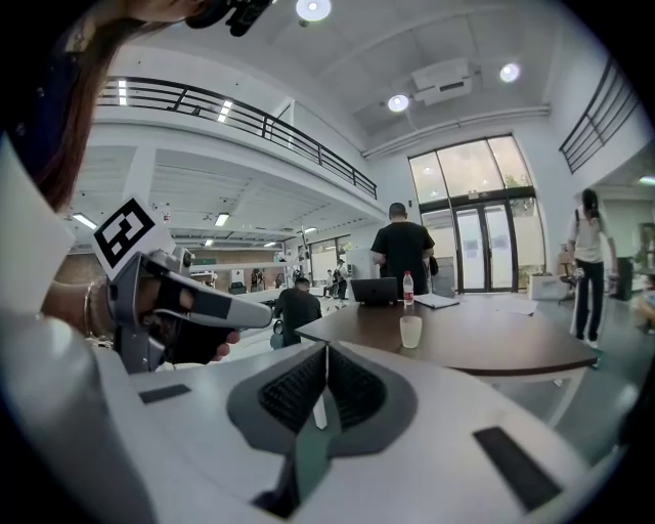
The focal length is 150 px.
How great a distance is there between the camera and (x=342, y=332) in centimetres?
66.7

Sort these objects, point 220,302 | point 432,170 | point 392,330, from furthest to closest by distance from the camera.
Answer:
1. point 432,170
2. point 392,330
3. point 220,302

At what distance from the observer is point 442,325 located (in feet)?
1.841

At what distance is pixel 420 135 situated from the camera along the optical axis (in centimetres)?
311.9

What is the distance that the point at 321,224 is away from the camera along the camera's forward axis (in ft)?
16.009

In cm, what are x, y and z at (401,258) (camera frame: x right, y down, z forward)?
(64.7, -4.7, 130.4)

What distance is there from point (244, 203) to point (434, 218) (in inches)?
178.74

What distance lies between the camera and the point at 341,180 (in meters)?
2.668

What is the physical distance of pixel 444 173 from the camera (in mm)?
3306

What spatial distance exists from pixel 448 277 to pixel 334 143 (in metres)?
4.405

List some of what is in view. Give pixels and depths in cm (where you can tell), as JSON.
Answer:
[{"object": "cup", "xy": [409, 331], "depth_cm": 45.6}, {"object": "table", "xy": [501, 343]}]

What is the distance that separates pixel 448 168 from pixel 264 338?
603.5 centimetres

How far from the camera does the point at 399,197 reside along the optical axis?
398.7 centimetres

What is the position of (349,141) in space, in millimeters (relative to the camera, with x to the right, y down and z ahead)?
(585, -3534, 3762)

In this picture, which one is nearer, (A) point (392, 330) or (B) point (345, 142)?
(A) point (392, 330)

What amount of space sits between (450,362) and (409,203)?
4442mm

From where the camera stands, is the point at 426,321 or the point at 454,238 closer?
the point at 426,321

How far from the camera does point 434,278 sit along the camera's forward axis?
139.26 inches
